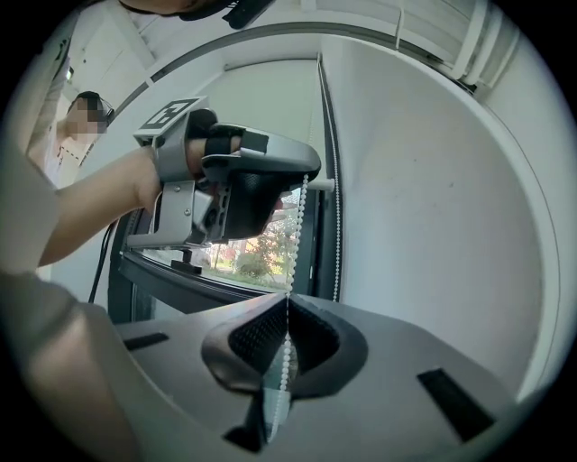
closer one? the spot at (x=184, y=293) / the spot at (x=292, y=110) Looks like the spot at (x=184, y=293).
the depth at the spot at (x=191, y=169)? Maybe 94 mm.
How far does the spot at (x=298, y=268) lie from the point of view of this shot? 257 mm.
Does the spot at (x=182, y=239) lie farther from the camera than the spot at (x=330, y=154)? Write 1 for yes and 0 for no. 0
What is the Euclidean distance between the spot at (x=330, y=154) and the spot at (x=189, y=279)? My estimate is 439 mm.
